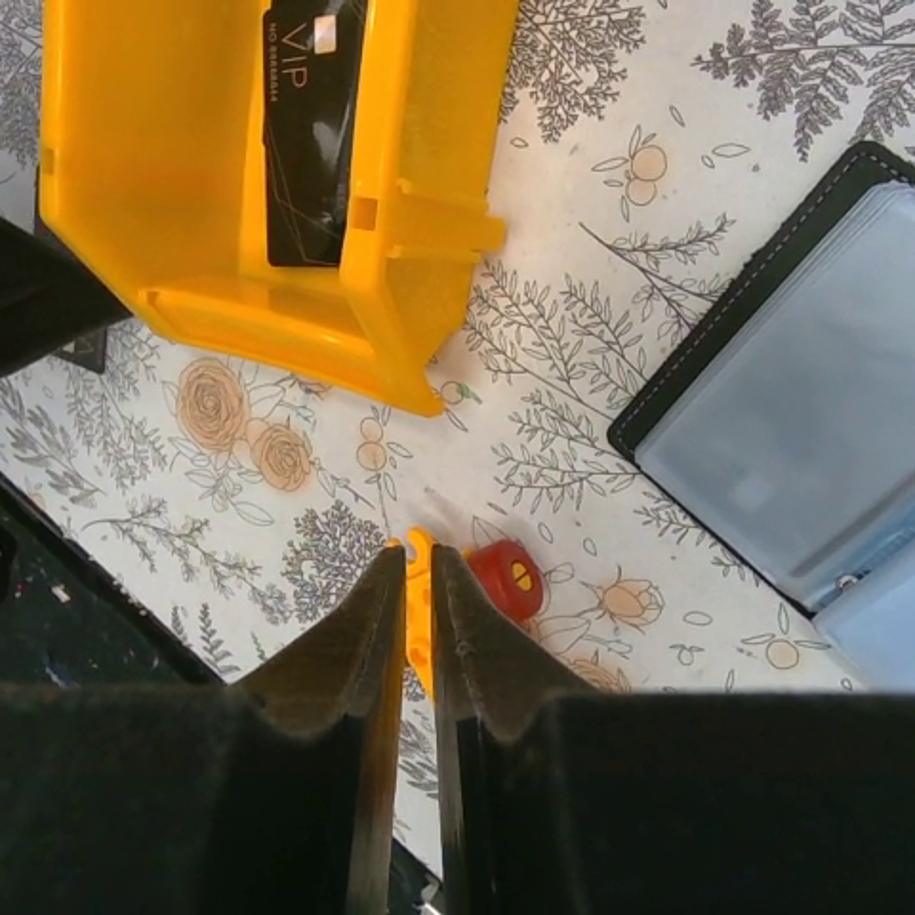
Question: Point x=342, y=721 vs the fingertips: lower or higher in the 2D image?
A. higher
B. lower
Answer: B

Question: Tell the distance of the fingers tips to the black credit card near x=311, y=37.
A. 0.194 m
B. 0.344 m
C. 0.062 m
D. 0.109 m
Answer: A

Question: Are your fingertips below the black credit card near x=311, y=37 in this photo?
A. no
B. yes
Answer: B

